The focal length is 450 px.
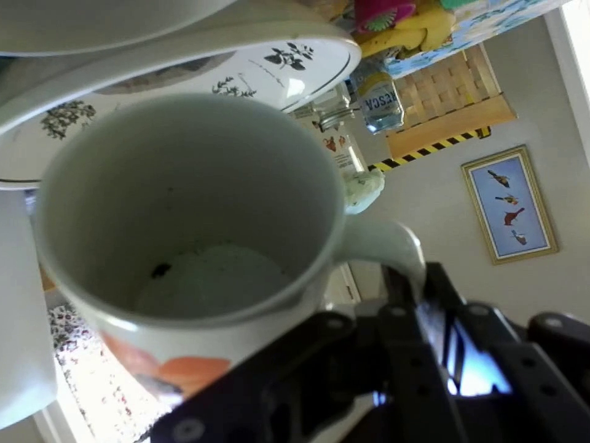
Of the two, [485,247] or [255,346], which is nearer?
[255,346]

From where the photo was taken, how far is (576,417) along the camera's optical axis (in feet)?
0.230

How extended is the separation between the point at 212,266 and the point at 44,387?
370mm

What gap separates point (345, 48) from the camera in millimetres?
342

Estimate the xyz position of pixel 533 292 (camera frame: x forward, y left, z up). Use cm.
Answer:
(194.5, -107.4, -32.0)

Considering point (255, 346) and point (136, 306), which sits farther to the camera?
point (136, 306)

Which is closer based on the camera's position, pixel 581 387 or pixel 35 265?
pixel 581 387

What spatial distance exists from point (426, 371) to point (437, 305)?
0.051 meters

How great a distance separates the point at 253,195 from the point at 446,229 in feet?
6.556

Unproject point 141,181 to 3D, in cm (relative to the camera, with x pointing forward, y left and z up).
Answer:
(17.2, 5.6, 1.5)

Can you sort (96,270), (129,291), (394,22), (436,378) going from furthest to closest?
(394,22), (129,291), (96,270), (436,378)

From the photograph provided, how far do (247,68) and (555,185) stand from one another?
75.33 inches

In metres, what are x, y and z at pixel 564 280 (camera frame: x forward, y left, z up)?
(1.908, -1.196, -0.261)

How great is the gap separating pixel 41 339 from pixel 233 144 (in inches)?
17.59

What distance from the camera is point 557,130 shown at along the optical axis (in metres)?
1.938

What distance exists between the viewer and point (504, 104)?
3.613 feet

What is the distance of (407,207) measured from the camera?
2098 mm

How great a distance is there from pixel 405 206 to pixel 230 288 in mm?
1985

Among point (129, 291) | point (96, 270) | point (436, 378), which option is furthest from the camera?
point (129, 291)

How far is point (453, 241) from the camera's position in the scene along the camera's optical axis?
6.702 feet

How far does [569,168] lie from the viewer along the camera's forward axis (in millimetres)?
1914

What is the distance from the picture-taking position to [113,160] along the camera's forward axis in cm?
15.9

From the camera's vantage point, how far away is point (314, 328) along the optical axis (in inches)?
4.35
